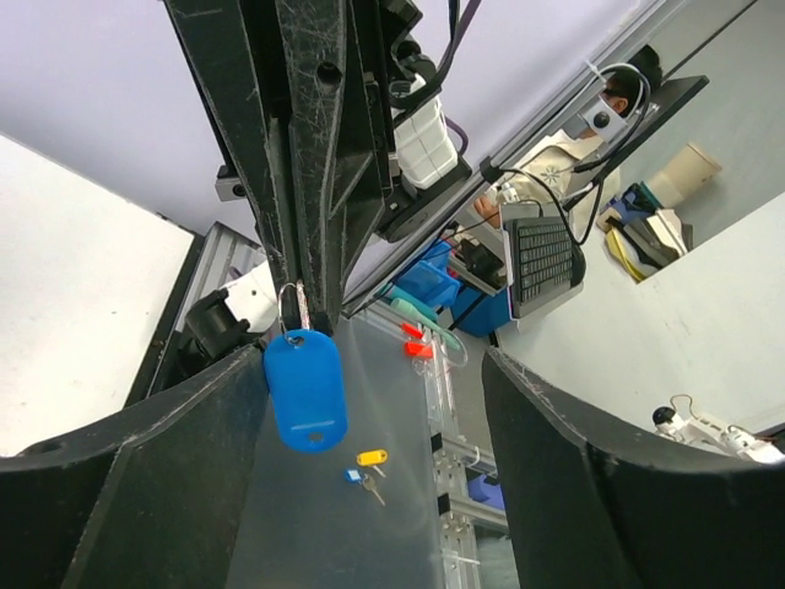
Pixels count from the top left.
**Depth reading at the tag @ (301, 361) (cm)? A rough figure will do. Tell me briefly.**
The tag @ (301, 361) appears at a camera distance of 15 cm.

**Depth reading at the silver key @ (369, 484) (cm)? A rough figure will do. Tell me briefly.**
The silver key @ (369, 484) appears at a camera distance of 76 cm.

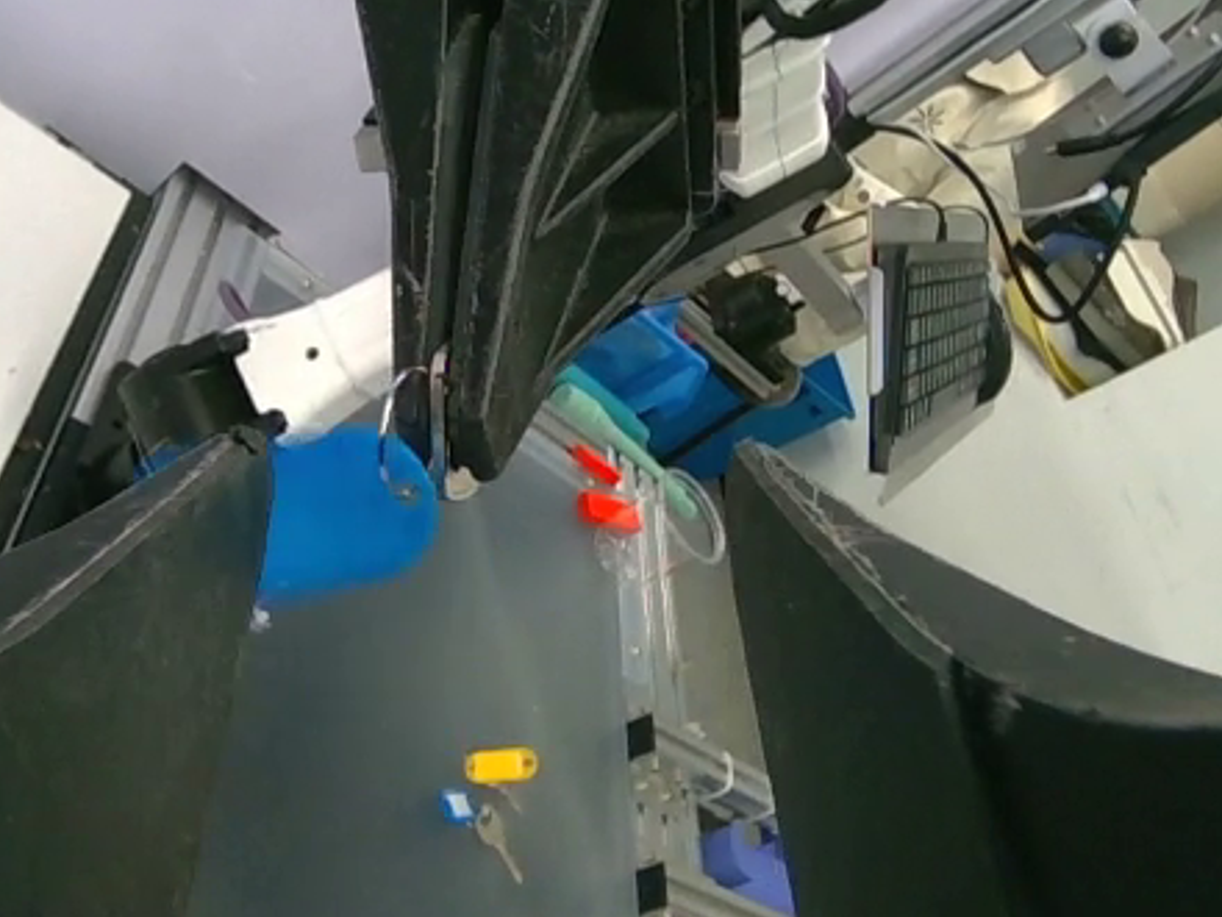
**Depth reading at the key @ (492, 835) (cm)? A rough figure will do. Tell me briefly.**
The key @ (492, 835) appears at a camera distance of 72 cm.

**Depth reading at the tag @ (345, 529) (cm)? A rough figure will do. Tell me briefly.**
The tag @ (345, 529) appears at a camera distance of 15 cm.

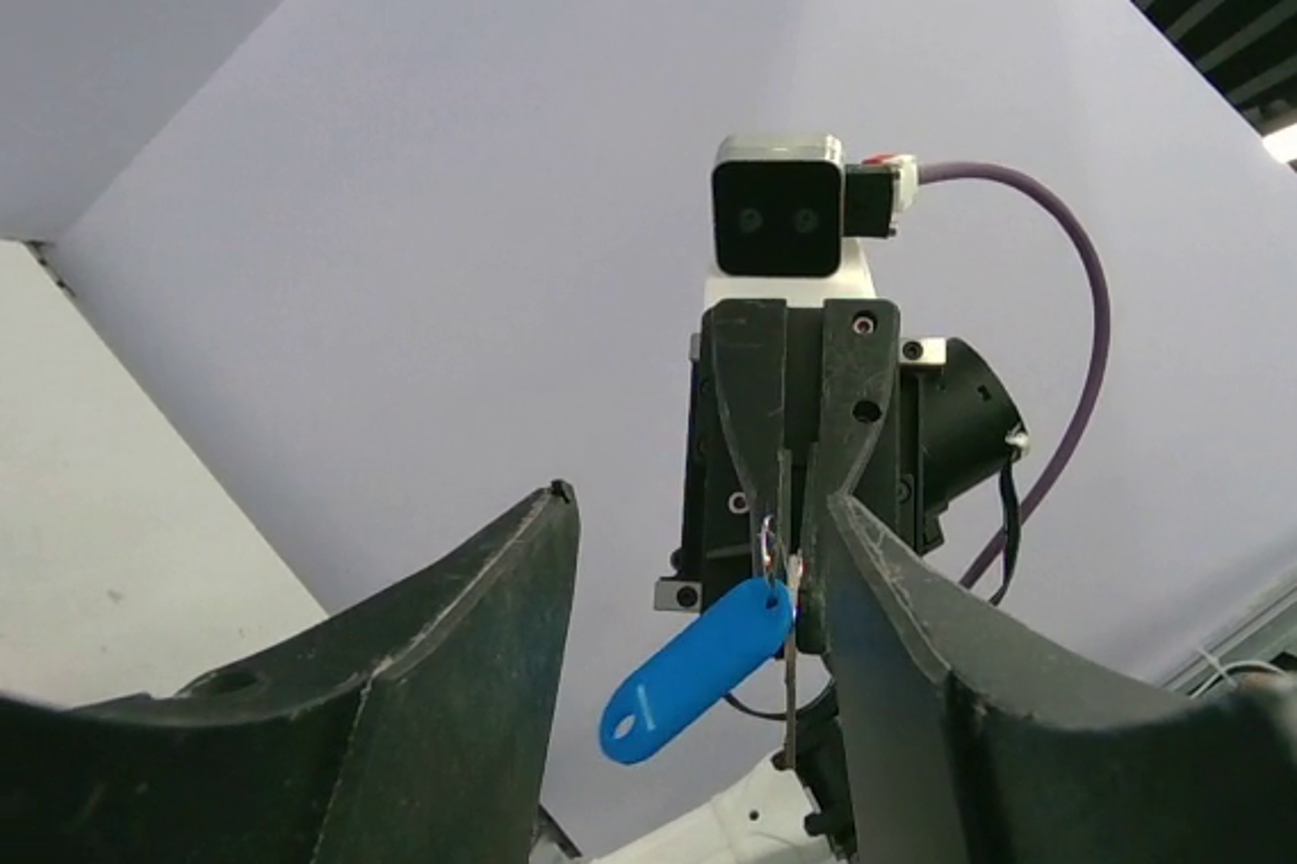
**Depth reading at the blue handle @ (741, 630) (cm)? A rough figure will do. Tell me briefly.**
The blue handle @ (741, 630) appears at a camera distance of 17 cm.

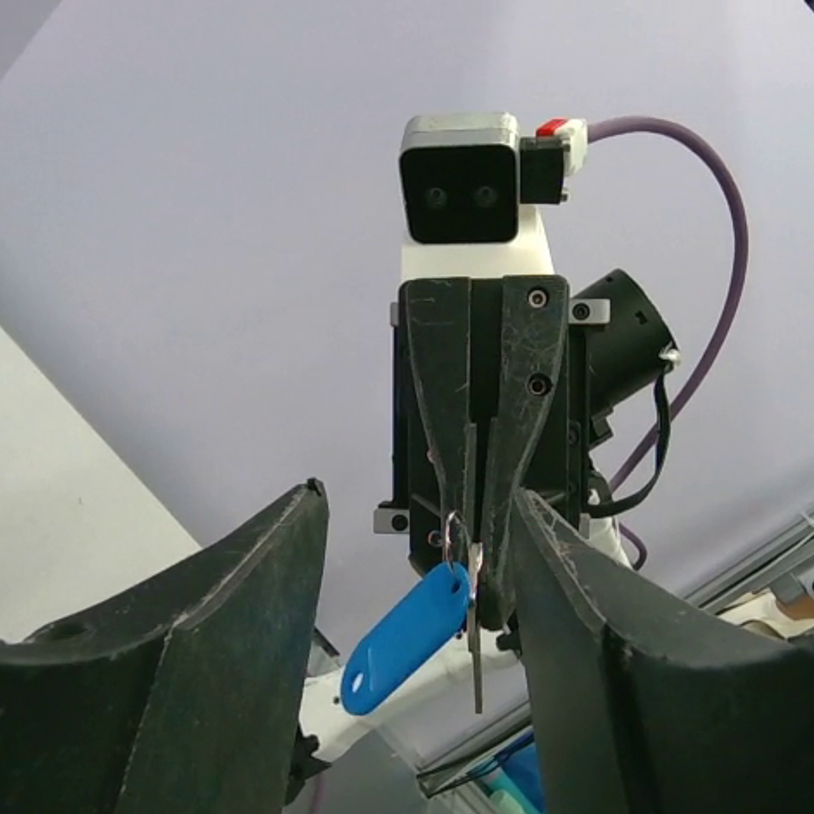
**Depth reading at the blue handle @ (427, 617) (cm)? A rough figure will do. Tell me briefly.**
The blue handle @ (427, 617) appears at a camera distance of 16 cm.

